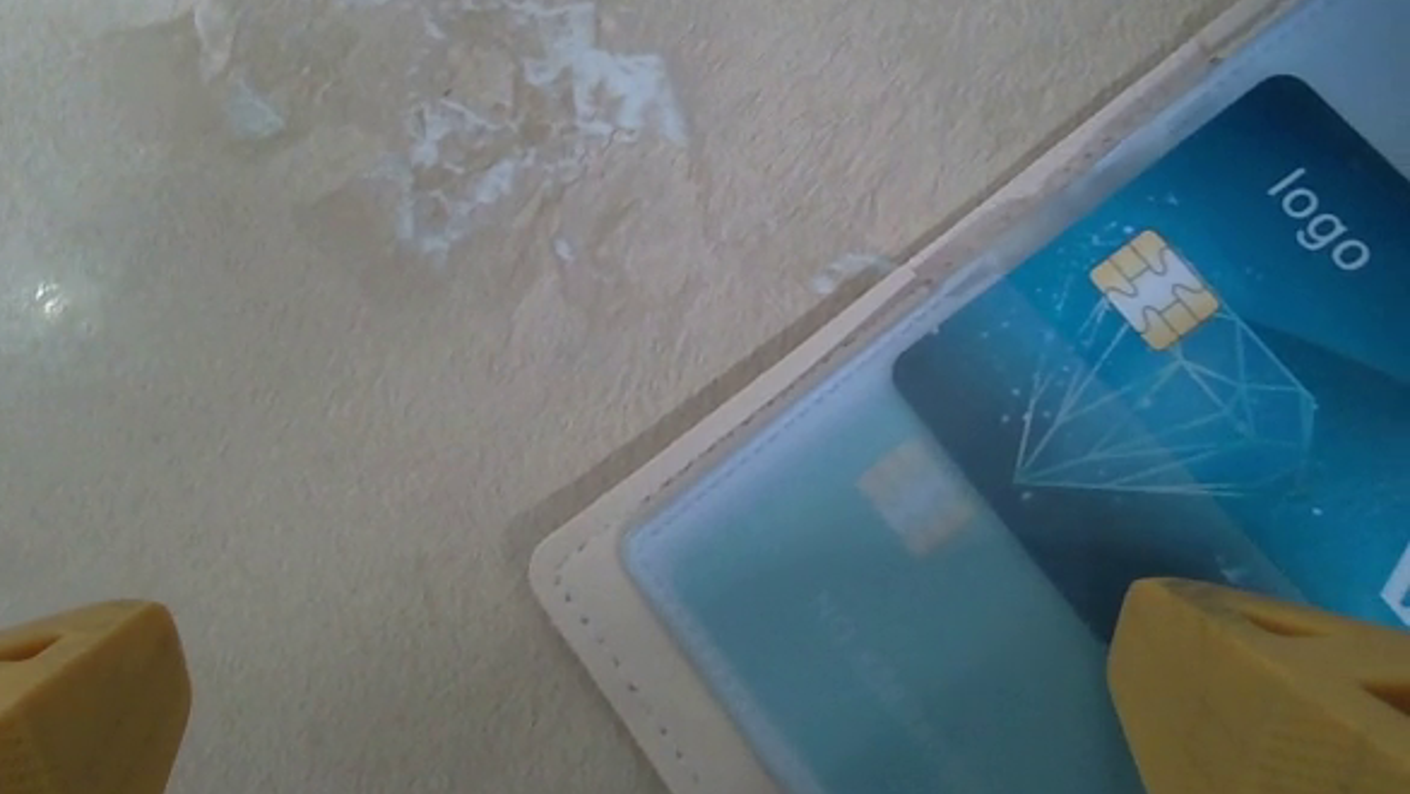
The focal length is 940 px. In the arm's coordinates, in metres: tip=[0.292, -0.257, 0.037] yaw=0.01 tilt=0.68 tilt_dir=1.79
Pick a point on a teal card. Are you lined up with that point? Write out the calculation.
Teal card: pixel (932, 643)
Spot straight below the gripper: (664, 606)
Gap right in the image ~ 0.030 m
Gap up in the image ~ -0.003 m
Image right, in the arm's axes = (cos(yaw), sin(yaw)) = (cos(0.01), sin(0.01)) = (1.000, 0.010)
Image up, in the arm's axes = (-sin(yaw), cos(yaw)) = (-0.010, 1.000)
Move = gap right * image right + gap up * image up = 0.030 * (1.000, 0.010) + (-0.003) * (-0.010, 1.000) = (0.030, -0.003) m
Goal = tip + move = (0.292, -0.257) + (0.030, -0.003) = (0.322, -0.260) m
Distance to move = sqrt(0.030**2 + (-0.003)**2) = 0.030 m
Lined up (within 0.02 m)? 0.030 >= 0.02, so no
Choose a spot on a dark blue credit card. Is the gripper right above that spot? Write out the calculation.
Dark blue credit card: pixel (1182, 369)
Spot straight below the gripper: (664, 606)
Gap right in the image ~ 0.057 m
Gap up in the image ~ 0.026 m
Image right, in the arm's axes = (cos(yaw), sin(yaw)) = (cos(0.01), sin(0.01)) = (1.000, 0.010)
Image up, in the arm's axes = (-sin(yaw), cos(yaw)) = (-0.010, 1.000)
Move = gap right * image right + gap up * image up = 0.057 * (1.000, 0.010) + 0.026 * (-0.010, 1.000) = (0.057, 0.027) m
Goal = tip + move = (0.292, -0.257) + (0.057, 0.027) = (0.349, -0.230) m
Distance to move = sqrt(0.057**2 + 0.027**2) = 0.063 m
Lined up (within 0.02 m)? 0.063 >= 0.02, so no
